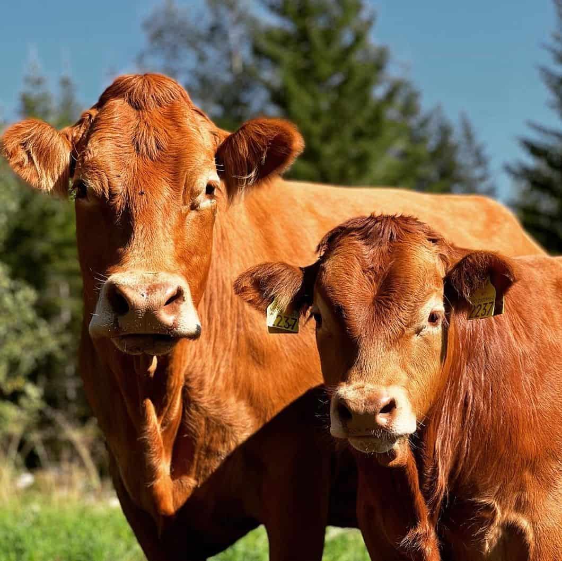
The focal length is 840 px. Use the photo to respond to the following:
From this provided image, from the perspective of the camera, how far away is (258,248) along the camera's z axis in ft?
16.4

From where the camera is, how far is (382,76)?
3145cm

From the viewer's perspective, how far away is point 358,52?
30.5 metres

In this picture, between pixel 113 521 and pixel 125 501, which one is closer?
pixel 125 501

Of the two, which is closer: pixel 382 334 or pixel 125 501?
pixel 382 334

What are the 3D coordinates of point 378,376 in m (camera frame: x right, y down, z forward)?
(0.39, 0.39, 3.38)

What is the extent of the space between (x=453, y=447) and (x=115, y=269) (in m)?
1.76

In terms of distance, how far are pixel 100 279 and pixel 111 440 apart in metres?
1.23

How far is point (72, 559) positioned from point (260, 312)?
3.49 m

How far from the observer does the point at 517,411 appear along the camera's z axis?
12.9 feet

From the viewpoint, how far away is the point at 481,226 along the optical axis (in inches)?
266

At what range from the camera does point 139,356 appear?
425 cm

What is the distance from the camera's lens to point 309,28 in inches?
1176

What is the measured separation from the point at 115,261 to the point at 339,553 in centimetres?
399

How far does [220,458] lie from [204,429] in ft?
0.59

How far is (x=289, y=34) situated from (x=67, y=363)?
45.7 ft

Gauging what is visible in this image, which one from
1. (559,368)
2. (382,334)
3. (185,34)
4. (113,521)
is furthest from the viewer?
(185,34)

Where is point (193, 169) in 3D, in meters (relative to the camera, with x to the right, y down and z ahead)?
(-0.42, -0.53, 4.02)

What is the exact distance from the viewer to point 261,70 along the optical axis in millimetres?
30078

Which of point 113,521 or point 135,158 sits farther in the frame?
point 113,521

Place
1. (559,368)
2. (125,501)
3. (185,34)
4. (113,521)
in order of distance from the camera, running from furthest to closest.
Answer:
(185,34), (113,521), (125,501), (559,368)

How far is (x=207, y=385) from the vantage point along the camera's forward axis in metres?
4.57

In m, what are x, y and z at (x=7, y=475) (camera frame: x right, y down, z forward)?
(-3.85, 2.74, 11.79)
